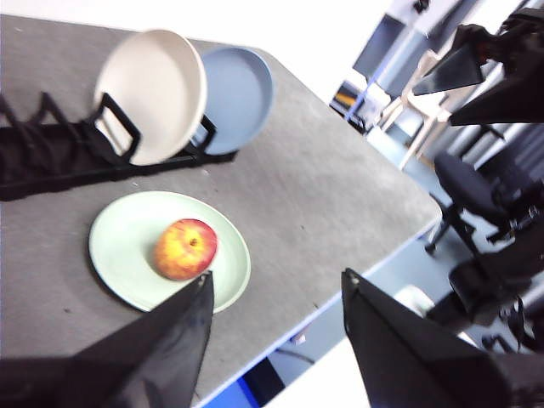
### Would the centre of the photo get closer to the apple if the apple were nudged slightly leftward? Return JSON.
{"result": "no"}

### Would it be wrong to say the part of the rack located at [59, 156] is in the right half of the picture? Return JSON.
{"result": "yes"}

